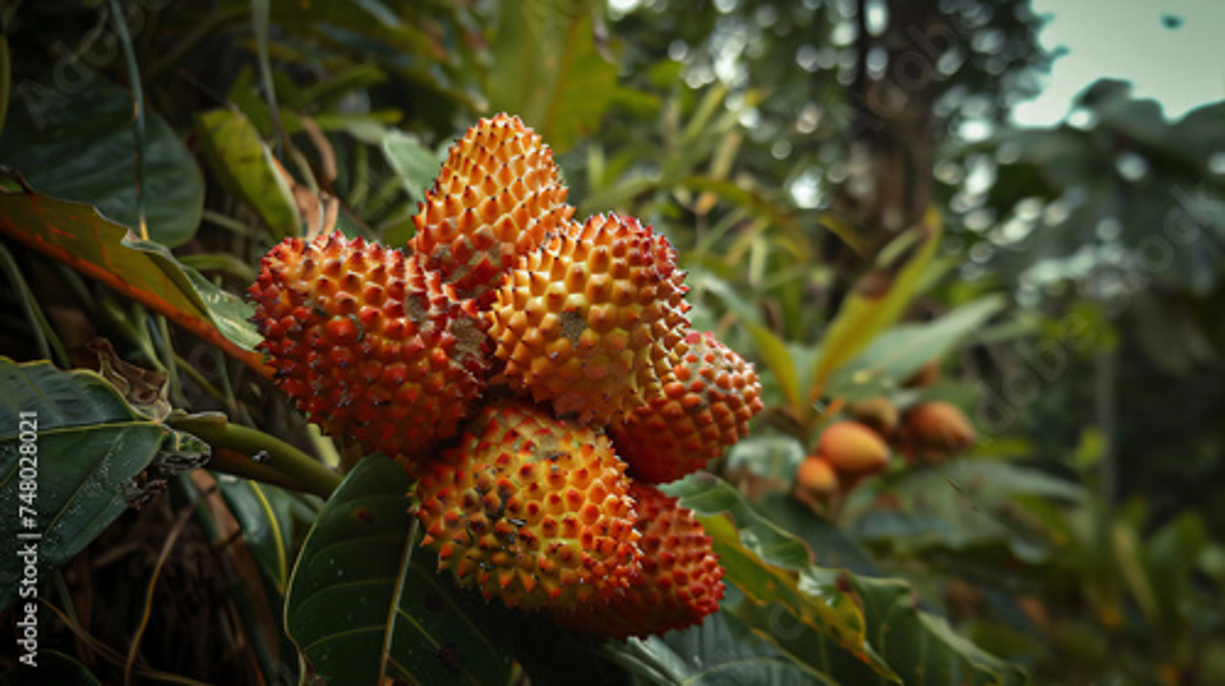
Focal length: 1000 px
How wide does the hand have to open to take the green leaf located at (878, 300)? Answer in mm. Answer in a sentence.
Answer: The true width of the green leaf located at (878, 300) is 28 millimeters.
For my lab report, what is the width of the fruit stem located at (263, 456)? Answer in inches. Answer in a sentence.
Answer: To fit around the fruit stem located at (263, 456), the fingers should spread 0.5 inches.
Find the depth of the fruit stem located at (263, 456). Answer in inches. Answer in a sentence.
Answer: Seen from the camera, the fruit stem located at (263, 456) lies at a depth of 10.3 inches.
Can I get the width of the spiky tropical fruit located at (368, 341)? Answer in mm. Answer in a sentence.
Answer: The spiky tropical fruit located at (368, 341) has a width of 58 millimeters.
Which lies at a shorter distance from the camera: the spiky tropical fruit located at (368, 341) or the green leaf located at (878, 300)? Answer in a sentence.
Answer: Of the spiky tropical fruit located at (368, 341) and the green leaf located at (878, 300), the shallower in depth is the spiky tropical fruit.
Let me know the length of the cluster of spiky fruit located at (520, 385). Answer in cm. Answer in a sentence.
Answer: At its longest, the cluster of spiky fruit located at (520, 385) measures roughly 12.0 centimeters.
